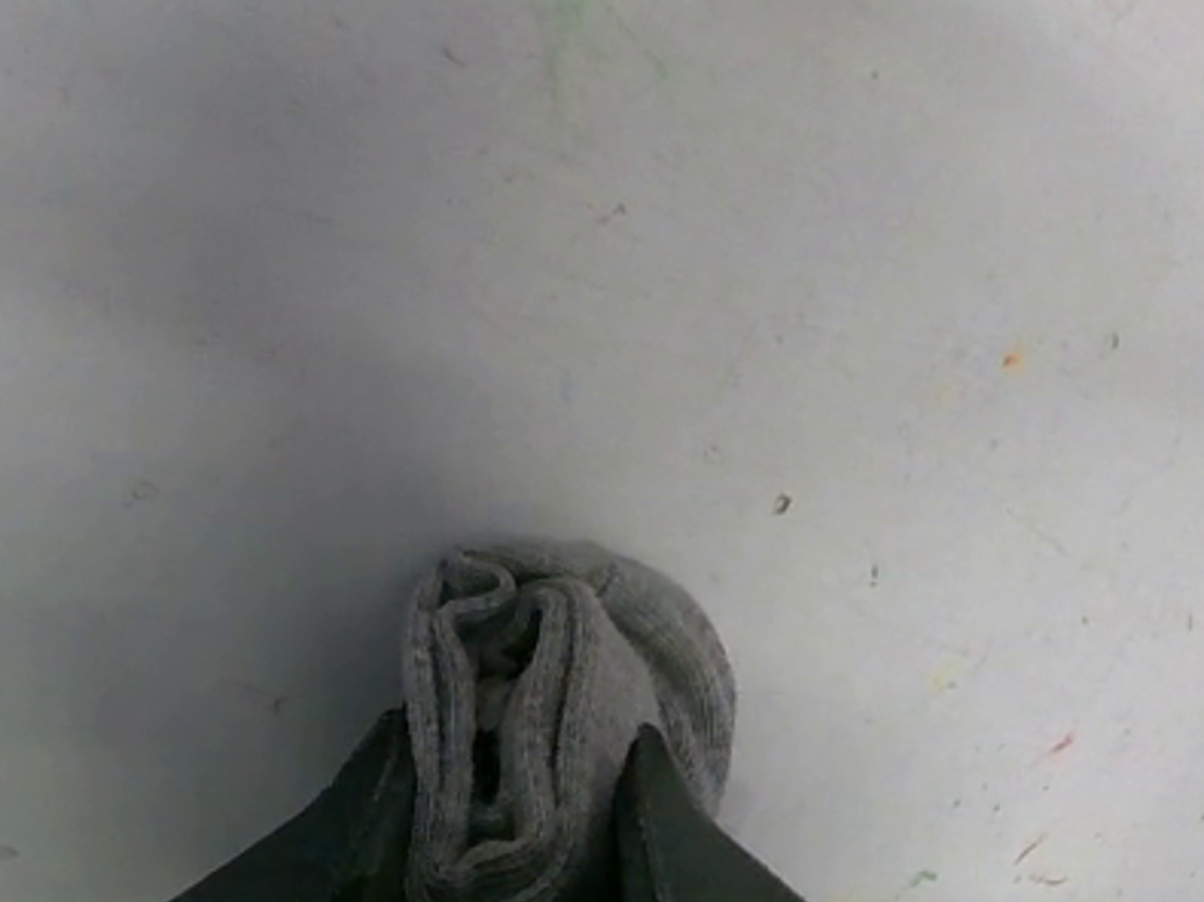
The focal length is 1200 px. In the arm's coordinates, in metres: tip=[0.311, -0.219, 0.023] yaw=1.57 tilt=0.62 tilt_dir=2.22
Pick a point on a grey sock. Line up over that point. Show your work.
Grey sock: pixel (571, 644)
Going straight down, the gripper lands at: (477, 682)
Error right in the image ≈ 0.005 m
Error up in the image ≈ 0.013 m
Image right, in the arm's axes = (cos(yaw), sin(yaw)) = (cos(1.57), sin(1.57)) = (0.001, 1.000)
Image up, in the arm's axes = (-sin(yaw), cos(yaw)) = (-1.000, 0.001)
Move = error right · image right + error up · image up = 0.005 · (0.001, 1.000) + 0.013 · (-1.000, 0.001) = (-0.013, 0.005) m
New position = tip + move = (0.311, -0.219) + (-0.013, 0.005) = (0.298, -0.214) m
Distance to move = √((-0.013)² + 0.005²) = 0.014 m
Lined up to begin with (within 0.02 m)? 0.014 < 0.02, so yes
